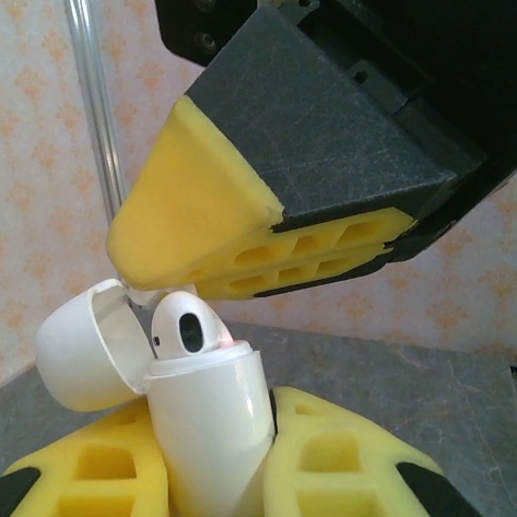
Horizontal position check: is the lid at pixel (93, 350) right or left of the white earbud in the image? Left.
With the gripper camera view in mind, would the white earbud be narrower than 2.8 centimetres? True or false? True.
